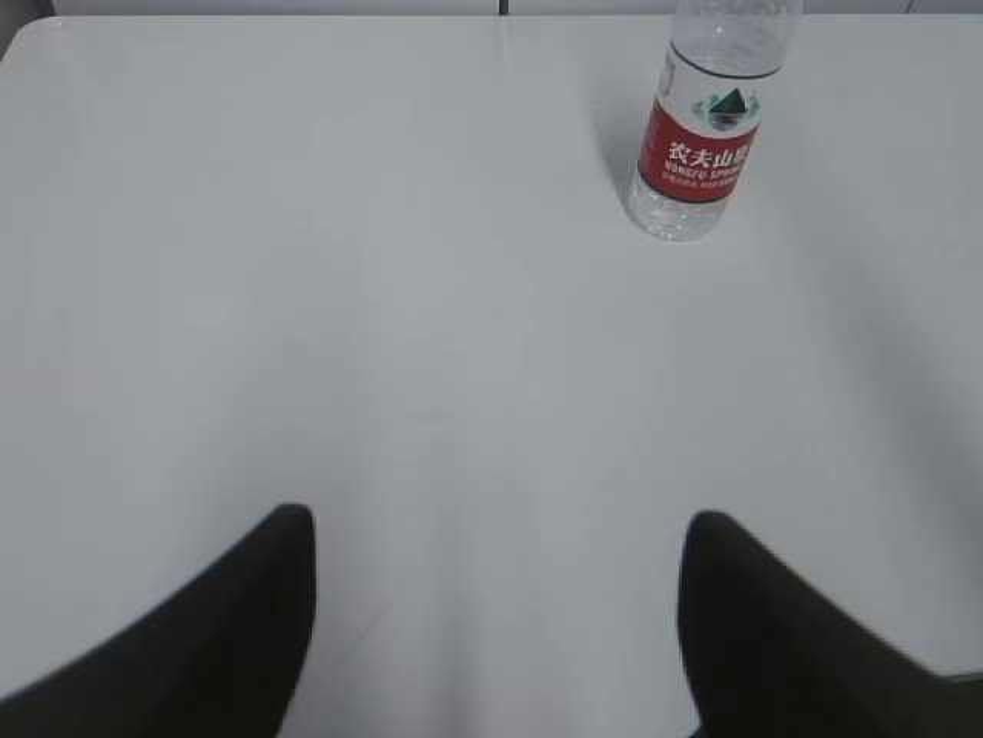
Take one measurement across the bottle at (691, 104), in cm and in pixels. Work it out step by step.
Real span ≈ 6.0 cm
Edge pixels: (655, 91), (756, 128)
Span in the image = √((756 - 655)² + (128 - 91)²) = 108 px
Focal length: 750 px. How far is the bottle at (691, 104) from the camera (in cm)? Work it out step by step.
Distance = focal length × real span / span in the image = 750 × 6.0 / 108 = 41.7 cm
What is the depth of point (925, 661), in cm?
32.7
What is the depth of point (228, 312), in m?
0.43
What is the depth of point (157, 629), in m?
0.08
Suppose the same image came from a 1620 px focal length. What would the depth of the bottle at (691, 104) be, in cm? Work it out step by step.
Distance = focal length × real span / span in the image = 1620 × 6.0 / 108 = 90.0 cm
